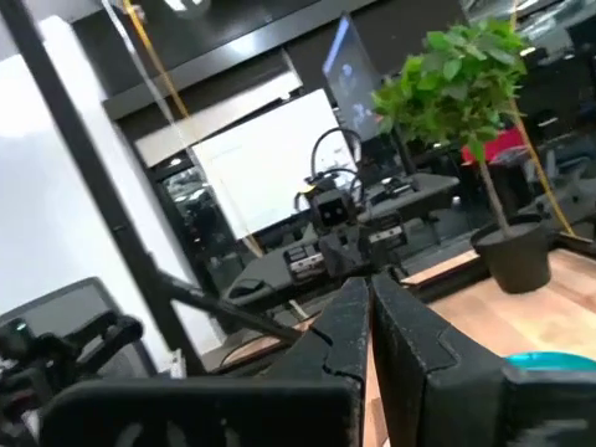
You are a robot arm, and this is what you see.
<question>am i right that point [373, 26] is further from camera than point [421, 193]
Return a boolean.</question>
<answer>true</answer>
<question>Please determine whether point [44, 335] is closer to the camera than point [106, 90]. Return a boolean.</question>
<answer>true</answer>
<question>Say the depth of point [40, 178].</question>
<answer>Roughly 3.18 m from the viewpoint.</answer>
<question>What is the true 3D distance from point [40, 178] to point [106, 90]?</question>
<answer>Best guess: 1.13 m.</answer>
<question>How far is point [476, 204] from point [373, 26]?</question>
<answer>~1.80 m</answer>
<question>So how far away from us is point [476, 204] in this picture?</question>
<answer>Its depth is about 3.38 m.</answer>
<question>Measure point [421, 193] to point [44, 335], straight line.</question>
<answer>Somewhere around 0.92 m.</answer>
